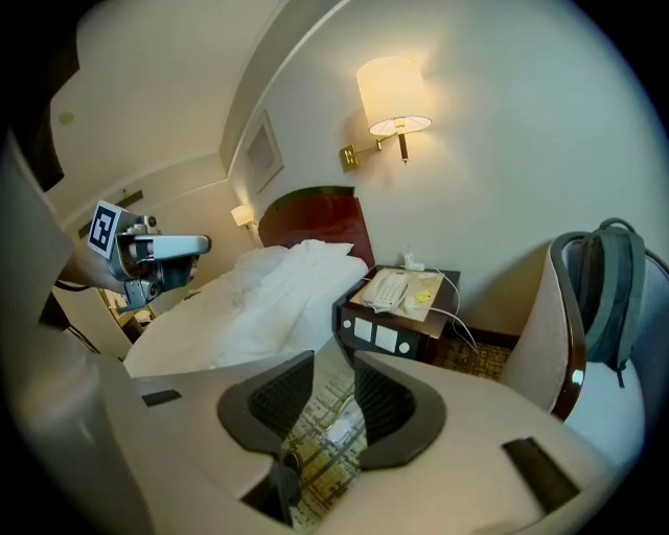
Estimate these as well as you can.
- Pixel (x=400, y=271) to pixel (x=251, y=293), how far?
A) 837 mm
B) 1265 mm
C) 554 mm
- A
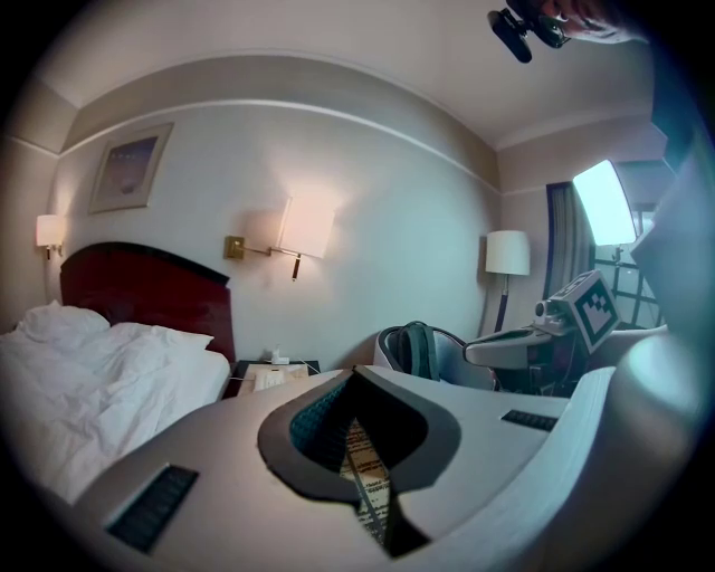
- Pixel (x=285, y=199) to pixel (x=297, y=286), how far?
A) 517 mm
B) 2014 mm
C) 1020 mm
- A
